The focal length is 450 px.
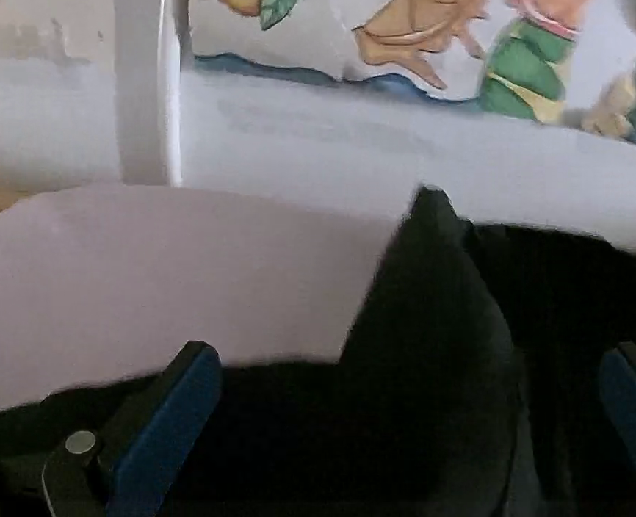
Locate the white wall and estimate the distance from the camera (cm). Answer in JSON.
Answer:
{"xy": [331, 152], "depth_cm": 30.3}

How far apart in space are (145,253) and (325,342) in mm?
104

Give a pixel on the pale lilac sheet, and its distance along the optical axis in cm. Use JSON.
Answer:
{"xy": [111, 278], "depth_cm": 21.0}

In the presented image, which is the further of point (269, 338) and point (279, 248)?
point (279, 248)

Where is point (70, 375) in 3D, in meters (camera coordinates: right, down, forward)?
(-0.109, 0.052, 0.170)

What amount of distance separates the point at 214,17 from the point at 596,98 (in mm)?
271

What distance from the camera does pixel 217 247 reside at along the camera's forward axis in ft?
0.79

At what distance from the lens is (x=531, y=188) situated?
0.32 metres

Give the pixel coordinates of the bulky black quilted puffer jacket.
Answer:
(434, 454)

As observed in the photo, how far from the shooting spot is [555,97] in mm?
267

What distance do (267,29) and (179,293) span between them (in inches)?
6.28

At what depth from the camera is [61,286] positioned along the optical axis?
0.653 ft

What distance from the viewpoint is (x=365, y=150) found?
301 mm

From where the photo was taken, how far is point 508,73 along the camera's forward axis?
257 millimetres

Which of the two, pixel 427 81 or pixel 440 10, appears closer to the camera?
pixel 440 10

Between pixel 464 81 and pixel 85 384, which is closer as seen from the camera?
pixel 85 384

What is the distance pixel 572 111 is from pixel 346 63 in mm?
169

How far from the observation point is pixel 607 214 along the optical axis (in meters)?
0.33

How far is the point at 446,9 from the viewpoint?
0.23 metres

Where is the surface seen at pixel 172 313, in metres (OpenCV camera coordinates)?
(-0.069, 0.026, 0.204)
